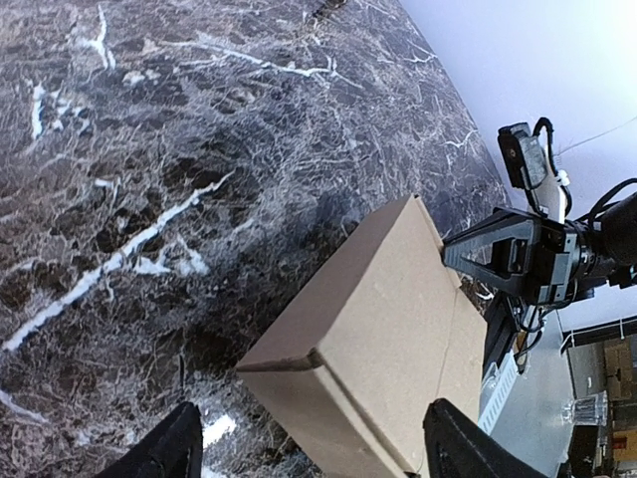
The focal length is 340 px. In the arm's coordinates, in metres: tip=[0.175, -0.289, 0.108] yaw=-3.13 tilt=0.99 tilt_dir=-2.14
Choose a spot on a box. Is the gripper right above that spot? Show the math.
Box: pixel (381, 336)
Spot straight below the gripper: (197, 392)
Gap right in the image ≈ 0.055 m
Gap up in the image ≈ 0.029 m
Image right, in the arm's axes = (cos(yaw), sin(yaw)) = (cos(-3.13), sin(-3.13)) = (-1.000, -0.012)
Image up, in the arm's axes = (-sin(yaw), cos(yaw)) = (0.012, -1.000)
Move = gap right * image right + gap up * image up = 0.055 * (-1.000, -0.012) + 0.029 * (0.012, -1.000) = (-0.055, -0.030) m
Goal = tip + move = (0.175, -0.289) + (-0.055, -0.030) = (0.120, -0.319) m
Distance to move = sqrt((-0.055)^2 + (-0.030)^2) = 0.063 m
Lined up (within 0.02 m)? 0.063 >= 0.02, so no
